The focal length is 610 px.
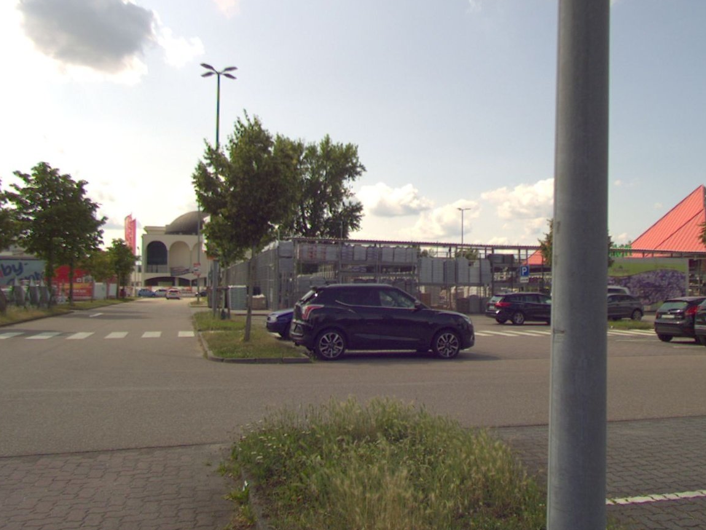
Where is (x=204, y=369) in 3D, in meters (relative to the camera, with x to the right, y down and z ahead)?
(-2.73, 1.88, 11.47)

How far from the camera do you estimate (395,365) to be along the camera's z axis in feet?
40.5

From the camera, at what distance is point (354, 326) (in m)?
12.7

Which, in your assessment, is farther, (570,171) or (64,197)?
(64,197)

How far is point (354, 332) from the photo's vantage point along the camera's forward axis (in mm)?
12714

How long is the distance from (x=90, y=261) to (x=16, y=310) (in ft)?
81.9

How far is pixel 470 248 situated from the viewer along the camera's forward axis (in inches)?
1675

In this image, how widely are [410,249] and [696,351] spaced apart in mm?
26168

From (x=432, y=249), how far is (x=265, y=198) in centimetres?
2875

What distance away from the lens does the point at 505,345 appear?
18.4 meters

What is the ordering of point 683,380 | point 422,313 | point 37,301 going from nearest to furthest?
point 683,380 → point 422,313 → point 37,301

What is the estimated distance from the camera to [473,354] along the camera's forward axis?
15.0 metres

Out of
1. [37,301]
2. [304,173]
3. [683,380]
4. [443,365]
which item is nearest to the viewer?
[683,380]

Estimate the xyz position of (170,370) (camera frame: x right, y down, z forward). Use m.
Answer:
(-3.28, 1.84, 11.20)

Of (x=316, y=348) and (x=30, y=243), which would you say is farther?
(x=30, y=243)

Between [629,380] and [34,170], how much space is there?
107 ft

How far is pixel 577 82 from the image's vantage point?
2.32 metres

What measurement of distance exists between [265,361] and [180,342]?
6335mm

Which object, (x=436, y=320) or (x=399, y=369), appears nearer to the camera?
(x=399, y=369)

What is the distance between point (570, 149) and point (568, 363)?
453 inches

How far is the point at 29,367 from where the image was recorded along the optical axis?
1134cm

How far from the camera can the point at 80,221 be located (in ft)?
113

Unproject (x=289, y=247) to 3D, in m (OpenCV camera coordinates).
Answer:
(-4.50, -1.23, 43.93)
